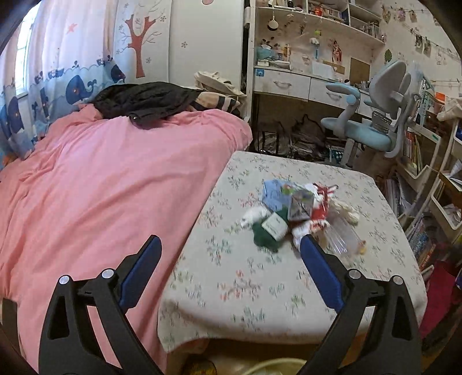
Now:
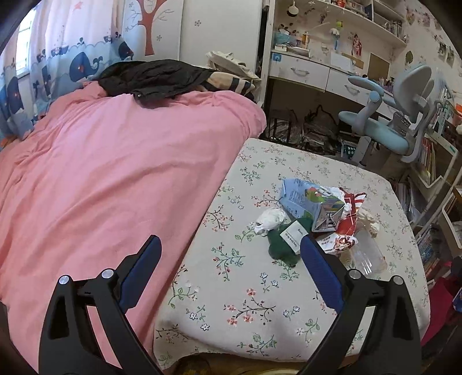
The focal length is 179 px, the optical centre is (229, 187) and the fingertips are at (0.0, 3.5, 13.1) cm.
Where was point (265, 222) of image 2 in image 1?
[249, 217]
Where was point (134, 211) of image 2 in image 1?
[139, 213]
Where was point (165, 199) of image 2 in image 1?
[164, 202]
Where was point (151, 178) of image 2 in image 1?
[152, 187]
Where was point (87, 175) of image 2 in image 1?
[95, 187]
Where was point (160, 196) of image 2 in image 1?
[161, 200]
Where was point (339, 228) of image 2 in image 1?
[313, 216]
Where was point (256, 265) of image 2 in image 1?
[243, 252]
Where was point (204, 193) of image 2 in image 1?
[197, 197]
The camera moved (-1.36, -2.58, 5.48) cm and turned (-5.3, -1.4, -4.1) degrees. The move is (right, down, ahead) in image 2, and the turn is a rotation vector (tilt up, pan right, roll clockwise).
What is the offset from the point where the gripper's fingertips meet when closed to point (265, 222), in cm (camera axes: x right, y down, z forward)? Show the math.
In image 1: (249, 217)
Lens distortion: small
Without the rotation = (249, 217) rotated by (5.3, 1.4, 4.1) degrees = (252, 202)
Disparity in y = 202 - 222 = -20 px
Pixels from centre = 202 - 187 = 15 px
Depth = (focal length * move down - pixels from centre * move ahead) / disparity = (179 * (-2.58) - 15 * 5.48) / (-20) = (-461.82 - 82.2) / (-20) = -544.02 / (-20) = 27.2 cm
Right of the camera = (x - centre x) * depth / focal length = (265 - 229) * 27.2 / 179 = 5.5 cm
Down from the camera = (y - centre y) * depth / focal length = (222 - 187) * 27.2 / 179 = 5.3 cm
From the fingertips = (right, down, depth) - fingertips = (5.5, 5.3, 27.2) - (0.0, 3.5, 13.1) = (5.5, 1.8, 14.1) cm
Between the fingers? no
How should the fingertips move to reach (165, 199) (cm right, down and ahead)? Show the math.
In image 1: (164, 202)
Lens distortion: small
Without the rotation = (164, 202) rotated by (5.3, 1.4, 4.1) degrees = (169, 181)
Disparity in y = 181 - 199 = -18 px
Pixels from centre = 181 - 187 = -6 px
Depth = (focal length * move down - pixels from centre * move ahead) / disparity = (179 * (-2.58) - (-6) * 5.48) / (-18) = (-461.82 - (-32.88)) / (-18) = -428.94 / (-18) = 23.8 cm
Right of the camera ≈ -9.1 cm
Down from the camera ≈ 1.7 cm
From the fingertips = (right, down, depth) - fingertips = (-9.1, 1.7, 23.8) - (0.0, 3.5, 13.1) = (-9.1, -1.8, 10.7) cm
Between the fingers? no
